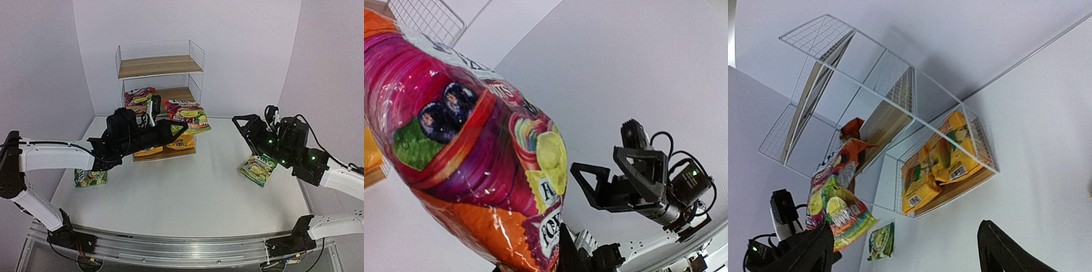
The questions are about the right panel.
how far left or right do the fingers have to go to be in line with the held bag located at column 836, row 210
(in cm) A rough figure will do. Left 7 centimetres
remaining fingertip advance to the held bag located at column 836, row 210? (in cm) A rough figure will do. Around 7 centimetres
